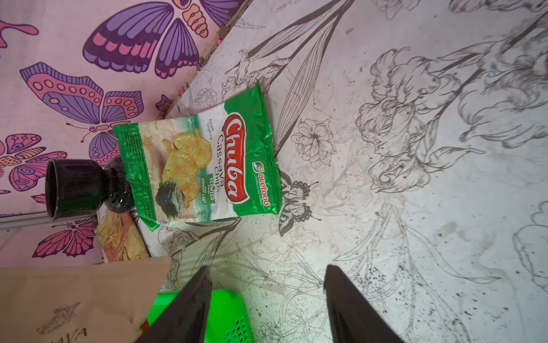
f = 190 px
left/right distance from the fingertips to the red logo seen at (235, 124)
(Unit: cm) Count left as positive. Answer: 5.9
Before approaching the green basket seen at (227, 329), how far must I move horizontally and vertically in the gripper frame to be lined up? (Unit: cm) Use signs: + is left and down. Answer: (5.9, 21.2)
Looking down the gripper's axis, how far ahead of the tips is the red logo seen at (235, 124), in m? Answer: 0.251
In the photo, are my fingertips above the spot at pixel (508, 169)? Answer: no
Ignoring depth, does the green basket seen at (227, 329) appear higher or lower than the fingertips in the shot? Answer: lower
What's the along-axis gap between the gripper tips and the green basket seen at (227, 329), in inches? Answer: 3.2
